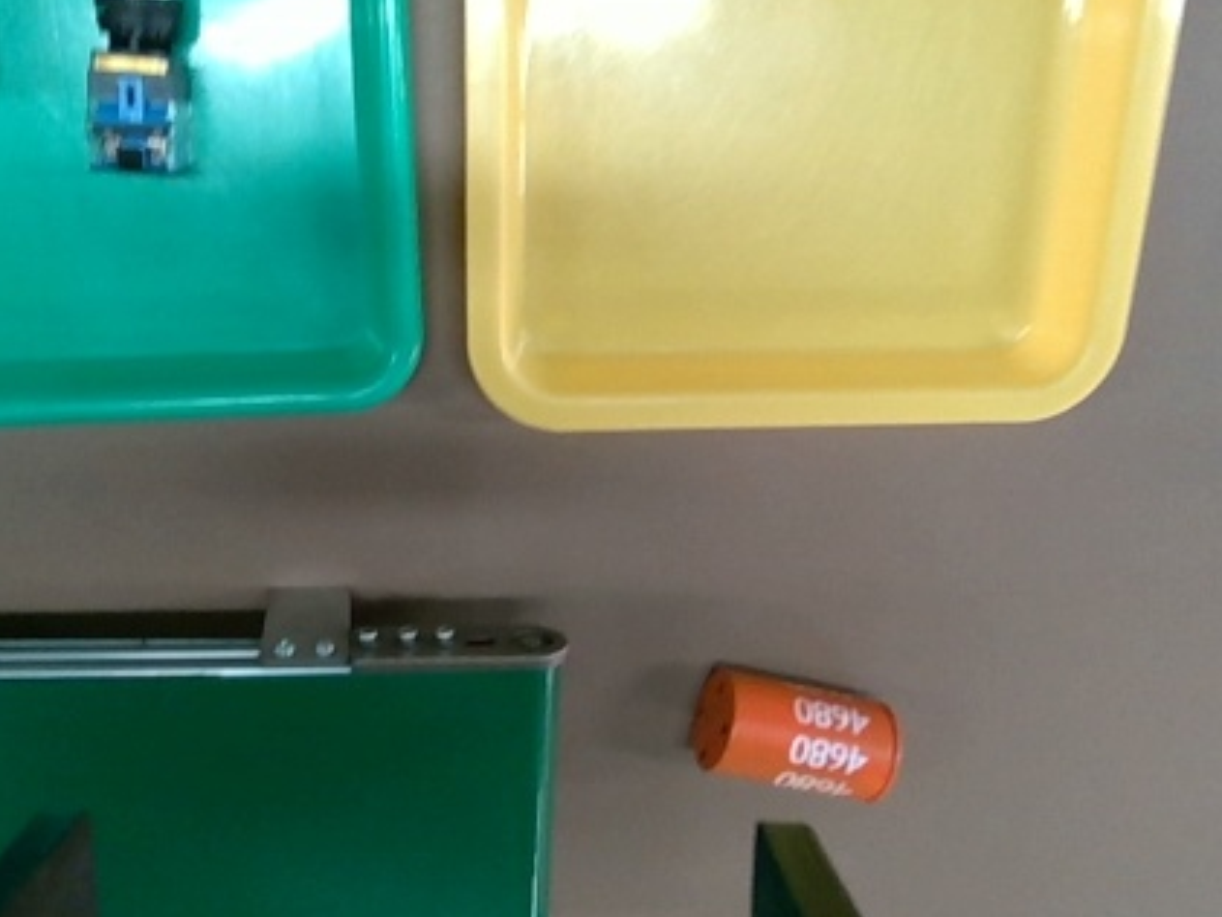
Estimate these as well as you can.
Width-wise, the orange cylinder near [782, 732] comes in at 1.8 inches.
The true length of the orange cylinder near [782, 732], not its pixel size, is 3.5 inches.
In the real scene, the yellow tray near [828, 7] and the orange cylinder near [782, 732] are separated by 11.7 inches, point to point.
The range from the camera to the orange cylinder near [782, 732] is 19.1 inches.
